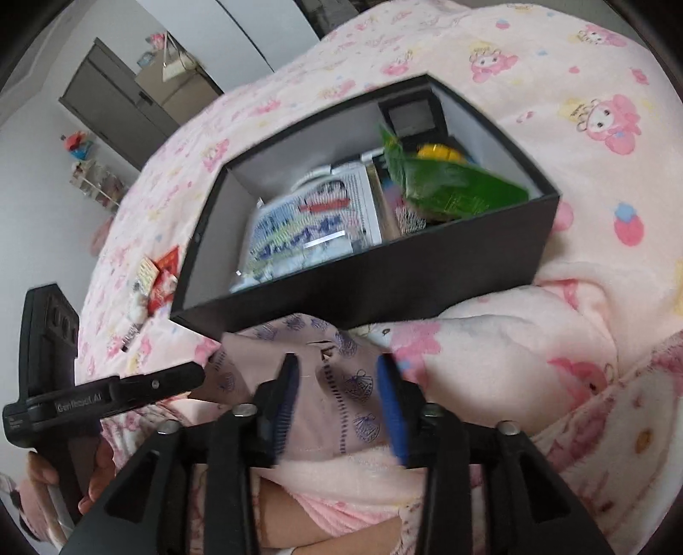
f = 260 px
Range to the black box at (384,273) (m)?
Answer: 0.152 meters
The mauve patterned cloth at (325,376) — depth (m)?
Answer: 0.147 meters
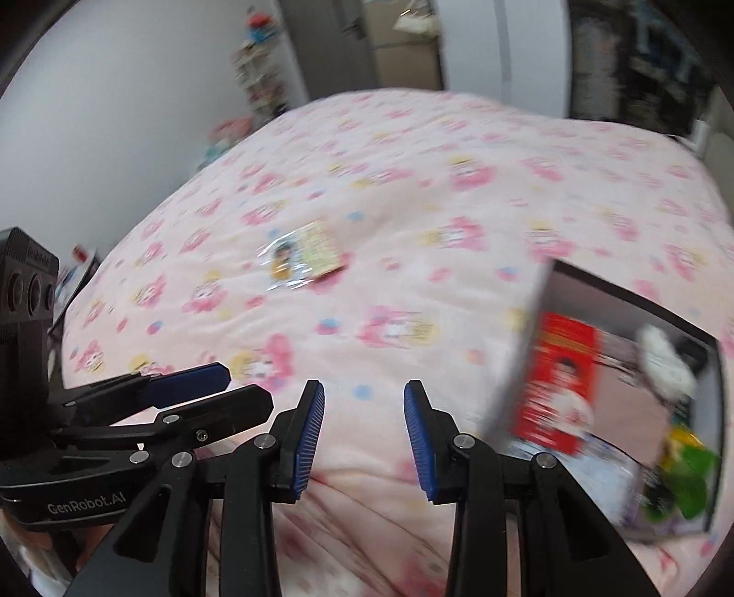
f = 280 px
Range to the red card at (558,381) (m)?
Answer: 0.218 meters
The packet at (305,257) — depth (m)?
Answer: 0.432 meters
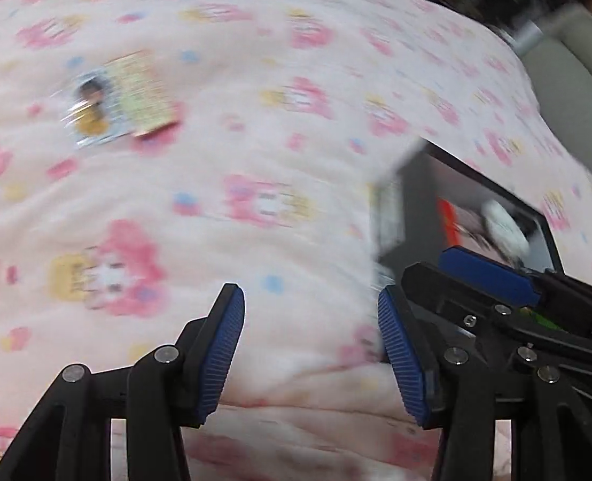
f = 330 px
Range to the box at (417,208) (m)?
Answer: 0.335 meters
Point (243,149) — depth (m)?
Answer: 0.358 meters
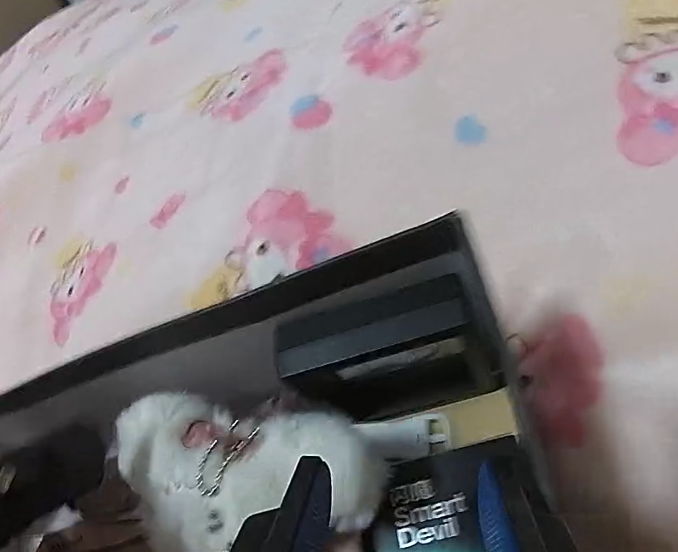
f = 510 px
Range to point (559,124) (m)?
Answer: 0.224 meters
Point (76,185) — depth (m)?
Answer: 0.431 meters
